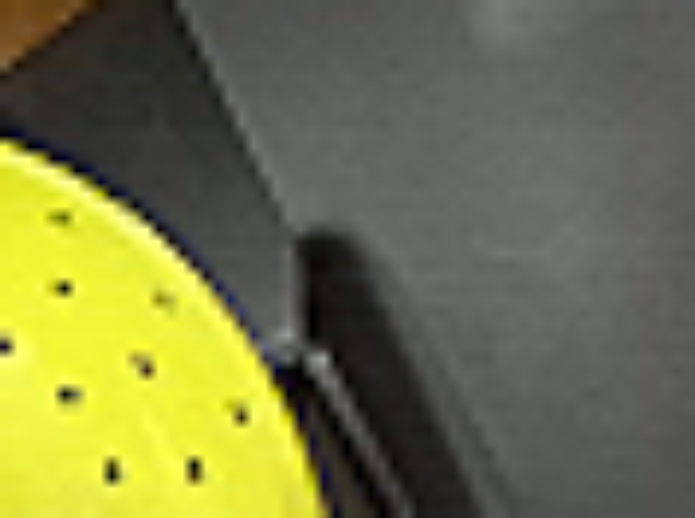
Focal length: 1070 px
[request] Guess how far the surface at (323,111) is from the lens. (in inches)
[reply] Around 20.3 inches
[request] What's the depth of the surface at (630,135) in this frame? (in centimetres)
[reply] Around 46.6 centimetres
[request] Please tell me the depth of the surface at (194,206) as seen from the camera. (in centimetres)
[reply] Around 57.8 centimetres
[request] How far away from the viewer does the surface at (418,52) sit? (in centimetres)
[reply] Around 49.5 centimetres
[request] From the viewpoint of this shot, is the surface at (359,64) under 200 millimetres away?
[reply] No
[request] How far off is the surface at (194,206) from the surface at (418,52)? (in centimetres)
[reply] Around 15.6 centimetres
